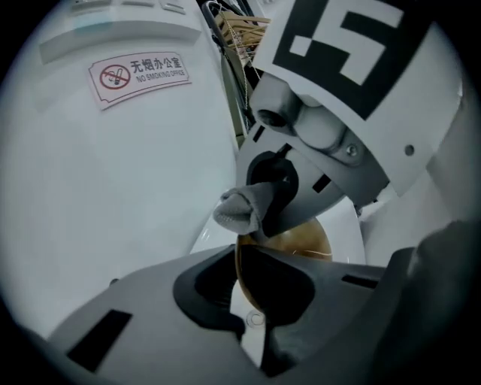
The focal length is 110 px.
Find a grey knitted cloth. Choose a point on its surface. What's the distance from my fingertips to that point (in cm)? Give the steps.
Where the fingertips would meet: at (246, 242), depth ≈ 11.0 cm
Grey knitted cloth: at (241, 211), depth ≈ 9.3 cm
Forward = object depth - fingertip depth = 9.3 - 11.0 = -1.7 cm
Right of the fingertips ≈ -0.6 cm
Down from the fingertips ≈ -3.5 cm
Straight-line distance = sqrt(forward^2 + right^2 + down^2) = sqrt((-1.7)^2 + (-0.6)^2 + (-3.5)^2) = 3.9 cm
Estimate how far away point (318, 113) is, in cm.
5.3
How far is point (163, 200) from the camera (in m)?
0.23
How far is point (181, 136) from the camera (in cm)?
26.0
